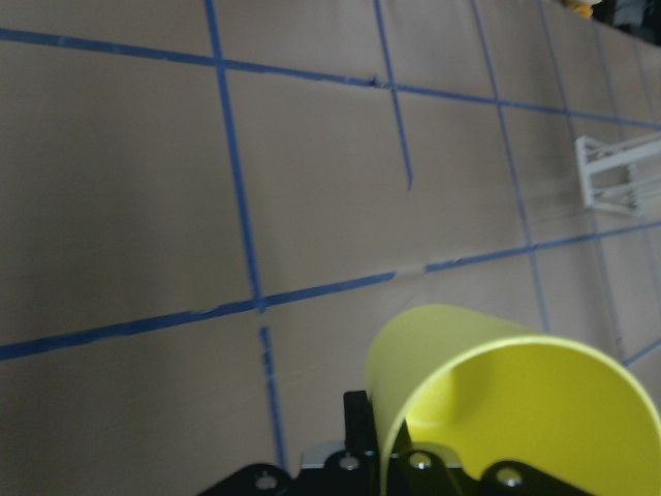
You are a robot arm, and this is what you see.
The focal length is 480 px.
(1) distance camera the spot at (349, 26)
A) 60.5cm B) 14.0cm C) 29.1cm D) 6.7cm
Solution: A
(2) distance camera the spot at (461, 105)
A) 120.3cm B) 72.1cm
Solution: B
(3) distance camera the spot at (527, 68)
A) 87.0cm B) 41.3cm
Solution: A
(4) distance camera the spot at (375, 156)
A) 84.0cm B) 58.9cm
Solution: B
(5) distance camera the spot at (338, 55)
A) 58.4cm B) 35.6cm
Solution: A
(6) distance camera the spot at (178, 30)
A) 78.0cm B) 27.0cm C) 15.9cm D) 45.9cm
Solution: D
